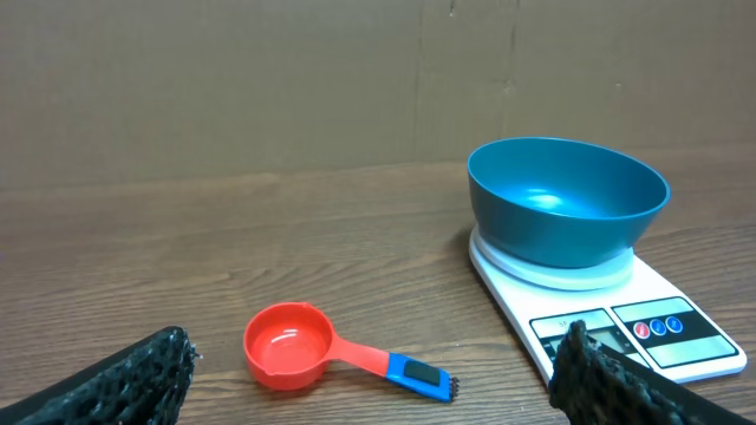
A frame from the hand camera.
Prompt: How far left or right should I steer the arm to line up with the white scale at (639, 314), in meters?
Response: right 0.210m

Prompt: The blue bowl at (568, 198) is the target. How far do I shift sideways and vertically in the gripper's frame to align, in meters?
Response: right 0.205m / down 0.096m

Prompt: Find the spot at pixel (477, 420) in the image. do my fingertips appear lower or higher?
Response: higher

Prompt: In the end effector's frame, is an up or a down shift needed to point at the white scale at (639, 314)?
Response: down

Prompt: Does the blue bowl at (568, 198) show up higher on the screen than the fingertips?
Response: yes

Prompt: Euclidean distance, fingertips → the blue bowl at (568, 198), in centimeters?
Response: 38.3cm

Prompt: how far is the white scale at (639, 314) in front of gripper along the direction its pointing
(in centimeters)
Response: 16.9cm

